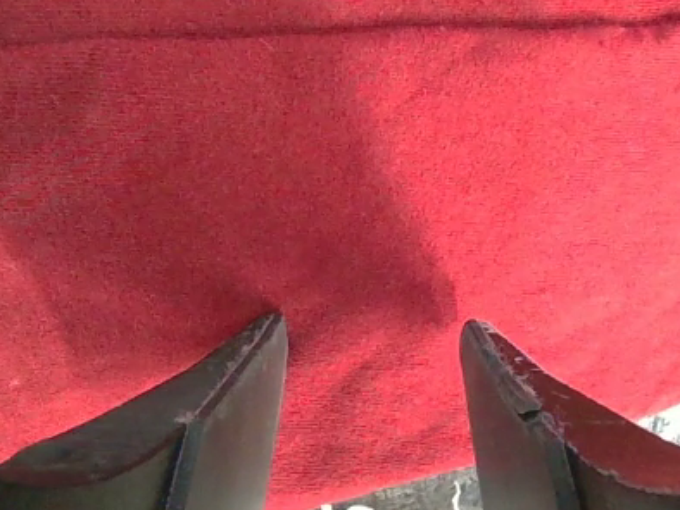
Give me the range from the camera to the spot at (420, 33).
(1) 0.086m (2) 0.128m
2
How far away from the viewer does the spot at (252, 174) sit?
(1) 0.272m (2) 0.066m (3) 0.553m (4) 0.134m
4
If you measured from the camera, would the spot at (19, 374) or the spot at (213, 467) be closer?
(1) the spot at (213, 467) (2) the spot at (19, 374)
1
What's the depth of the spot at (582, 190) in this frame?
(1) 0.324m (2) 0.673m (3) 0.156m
3
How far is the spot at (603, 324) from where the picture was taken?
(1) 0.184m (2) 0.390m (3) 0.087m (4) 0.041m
1
